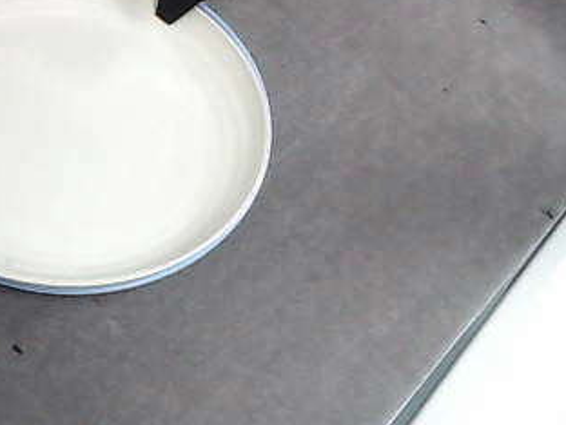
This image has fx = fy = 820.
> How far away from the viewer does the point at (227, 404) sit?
39.7 centimetres
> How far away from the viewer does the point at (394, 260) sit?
46.3 centimetres
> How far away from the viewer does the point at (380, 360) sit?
42.9 centimetres
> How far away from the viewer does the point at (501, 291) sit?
47.3 centimetres
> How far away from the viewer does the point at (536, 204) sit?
51.1 centimetres
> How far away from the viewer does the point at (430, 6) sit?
58.4 centimetres
